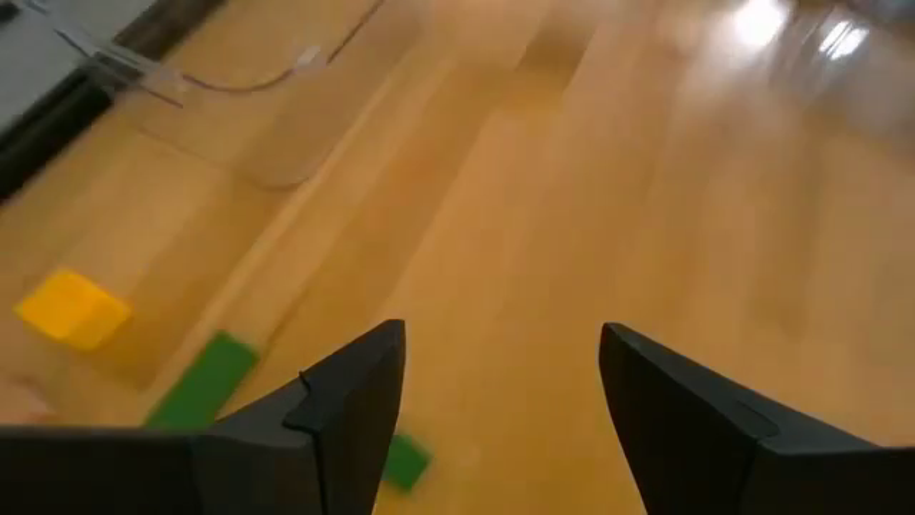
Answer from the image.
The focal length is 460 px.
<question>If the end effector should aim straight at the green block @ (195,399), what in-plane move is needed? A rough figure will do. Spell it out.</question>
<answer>Left sixteen centimetres, down eleven centimetres</answer>
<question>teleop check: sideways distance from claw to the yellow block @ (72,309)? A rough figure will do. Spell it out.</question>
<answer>Left twenty-two centimetres</answer>
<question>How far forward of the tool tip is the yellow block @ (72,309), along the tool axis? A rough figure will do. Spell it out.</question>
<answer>Thirteen centimetres</answer>
